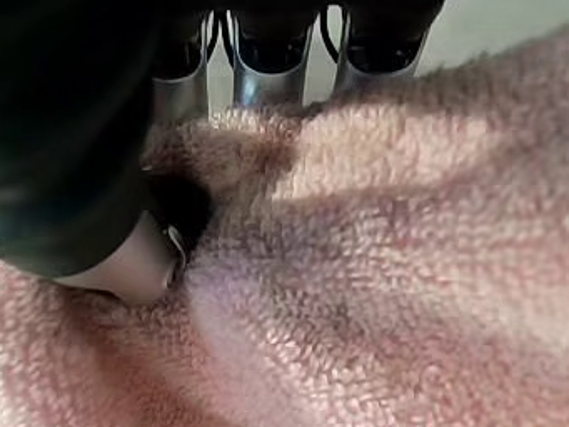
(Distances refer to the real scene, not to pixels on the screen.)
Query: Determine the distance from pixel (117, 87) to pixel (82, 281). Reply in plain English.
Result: Close to 30 millimetres.
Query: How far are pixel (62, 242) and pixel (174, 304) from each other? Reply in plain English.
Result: About 22 millimetres.
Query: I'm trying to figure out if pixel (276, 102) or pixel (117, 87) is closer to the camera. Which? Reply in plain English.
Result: Going with pixel (117, 87).
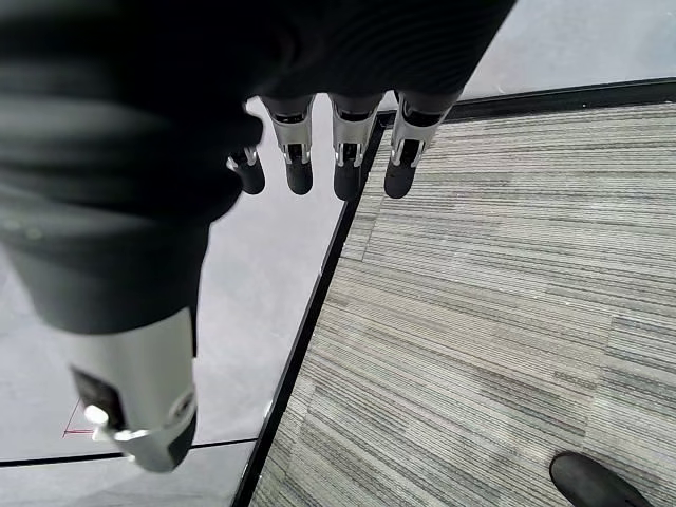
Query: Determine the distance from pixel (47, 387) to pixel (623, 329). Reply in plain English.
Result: Close to 837 millimetres.
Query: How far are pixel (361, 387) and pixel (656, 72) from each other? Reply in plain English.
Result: About 748 millimetres.
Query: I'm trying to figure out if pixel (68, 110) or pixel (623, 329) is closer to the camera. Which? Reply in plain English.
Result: Going with pixel (68, 110).
